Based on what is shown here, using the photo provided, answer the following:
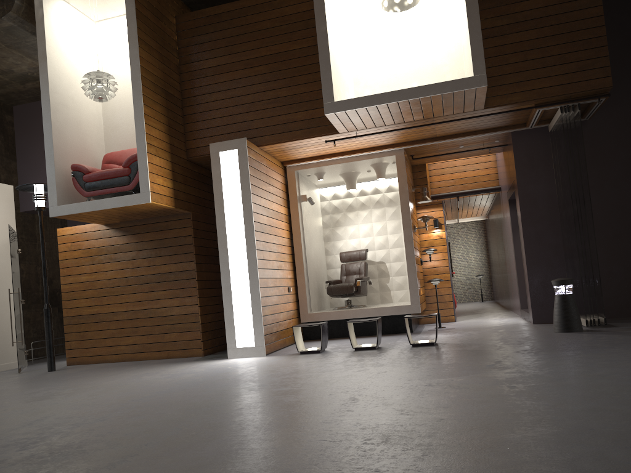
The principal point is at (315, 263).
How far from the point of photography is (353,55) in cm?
865

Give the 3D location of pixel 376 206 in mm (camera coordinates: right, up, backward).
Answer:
(1187, 1130, -10672)

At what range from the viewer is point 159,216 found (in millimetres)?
8525

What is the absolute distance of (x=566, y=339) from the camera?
250 inches

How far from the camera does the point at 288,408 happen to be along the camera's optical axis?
3963 mm

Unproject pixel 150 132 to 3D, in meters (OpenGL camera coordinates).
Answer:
(-2.26, 1.81, -7.50)

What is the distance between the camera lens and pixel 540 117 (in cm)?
782

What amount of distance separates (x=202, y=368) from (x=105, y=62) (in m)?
5.45

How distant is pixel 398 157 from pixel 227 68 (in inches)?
120

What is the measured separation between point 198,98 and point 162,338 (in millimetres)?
3771

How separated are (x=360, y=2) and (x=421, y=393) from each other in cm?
686

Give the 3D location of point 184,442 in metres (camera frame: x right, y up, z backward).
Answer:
(-0.79, -1.07, -3.28)

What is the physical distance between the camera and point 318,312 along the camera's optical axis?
9.24 metres

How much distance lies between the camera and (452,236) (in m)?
18.0

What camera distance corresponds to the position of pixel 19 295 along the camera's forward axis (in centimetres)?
853

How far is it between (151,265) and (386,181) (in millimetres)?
4739

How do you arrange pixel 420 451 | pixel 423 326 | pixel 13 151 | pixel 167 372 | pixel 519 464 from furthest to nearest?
pixel 13 151 → pixel 423 326 → pixel 167 372 → pixel 420 451 → pixel 519 464

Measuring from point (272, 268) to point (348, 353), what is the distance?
1.99m

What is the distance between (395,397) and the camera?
13.1 feet

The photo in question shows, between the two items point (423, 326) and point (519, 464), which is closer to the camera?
point (519, 464)

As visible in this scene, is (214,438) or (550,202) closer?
(214,438)

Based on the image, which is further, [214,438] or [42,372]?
[42,372]

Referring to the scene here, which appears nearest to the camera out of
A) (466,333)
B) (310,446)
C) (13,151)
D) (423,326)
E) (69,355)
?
(310,446)
